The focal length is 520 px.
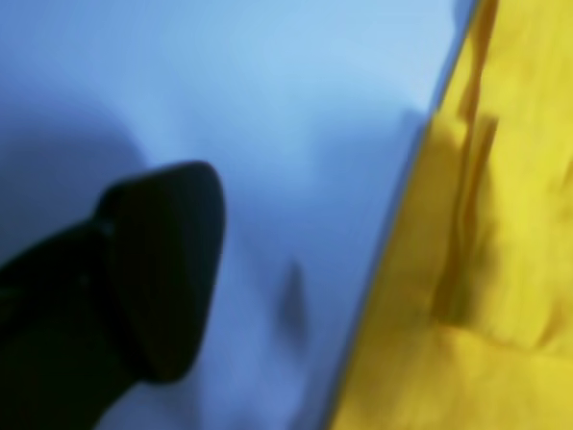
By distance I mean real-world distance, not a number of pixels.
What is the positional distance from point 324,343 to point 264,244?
0.04 meters

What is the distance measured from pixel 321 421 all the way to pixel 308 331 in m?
0.03

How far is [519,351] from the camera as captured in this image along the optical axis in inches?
5.63

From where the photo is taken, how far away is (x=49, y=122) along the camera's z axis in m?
0.20

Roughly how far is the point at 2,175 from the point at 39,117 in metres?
0.02

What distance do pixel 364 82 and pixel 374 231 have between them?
5.1 centimetres

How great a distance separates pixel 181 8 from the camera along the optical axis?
0.20 metres

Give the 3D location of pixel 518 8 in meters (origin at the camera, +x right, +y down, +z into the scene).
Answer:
(0.075, -0.068, 0.157)

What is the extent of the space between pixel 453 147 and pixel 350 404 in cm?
8.4

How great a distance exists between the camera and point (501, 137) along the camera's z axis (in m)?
0.15

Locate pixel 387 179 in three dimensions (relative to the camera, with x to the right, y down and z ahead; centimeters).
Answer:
(3.2, -1.1, 16.4)

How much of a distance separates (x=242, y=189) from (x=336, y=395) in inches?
2.80

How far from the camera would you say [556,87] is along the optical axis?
153 mm

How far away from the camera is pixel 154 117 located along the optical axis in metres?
0.19

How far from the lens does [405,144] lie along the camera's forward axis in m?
0.17

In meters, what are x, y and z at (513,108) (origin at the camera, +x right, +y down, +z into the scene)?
(0.071, -0.034, 0.154)

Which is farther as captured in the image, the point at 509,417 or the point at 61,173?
the point at 61,173

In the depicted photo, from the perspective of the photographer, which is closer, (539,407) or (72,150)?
(539,407)

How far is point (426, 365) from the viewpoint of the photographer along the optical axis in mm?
150

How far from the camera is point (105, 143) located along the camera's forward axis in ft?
0.63
